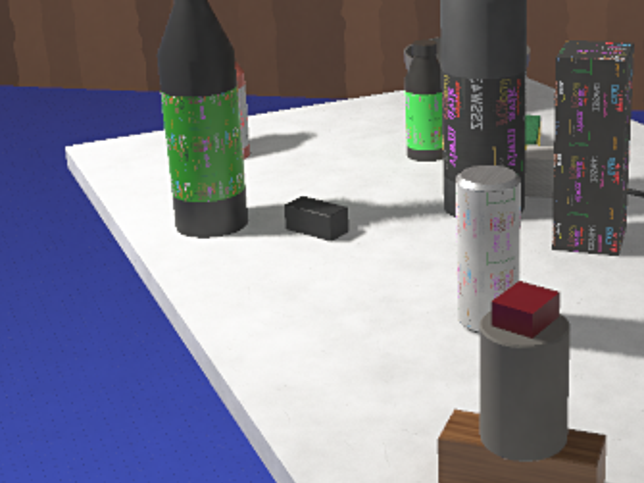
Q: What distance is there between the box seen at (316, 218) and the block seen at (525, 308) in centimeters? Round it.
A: ~47 cm.
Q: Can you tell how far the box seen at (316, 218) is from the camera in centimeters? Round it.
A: ~108 cm.
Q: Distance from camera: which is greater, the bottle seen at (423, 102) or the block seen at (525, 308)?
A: The bottle.
